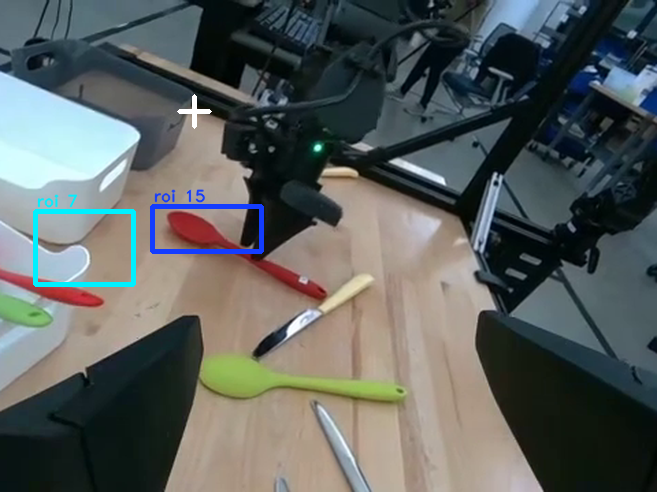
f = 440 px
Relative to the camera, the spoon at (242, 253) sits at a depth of 494 millimetres.
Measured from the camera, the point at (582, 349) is 85 millimetres away.
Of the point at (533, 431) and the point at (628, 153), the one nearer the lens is the point at (533, 431).
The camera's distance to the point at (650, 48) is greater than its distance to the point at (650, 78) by 839 millimetres.
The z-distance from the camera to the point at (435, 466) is 388 millimetres.
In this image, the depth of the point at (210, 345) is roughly 387 millimetres.
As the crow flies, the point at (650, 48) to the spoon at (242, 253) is 5879 millimetres.
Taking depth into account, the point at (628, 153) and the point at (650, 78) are 649 millimetres apart.
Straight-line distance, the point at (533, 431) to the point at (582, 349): 19 millimetres.
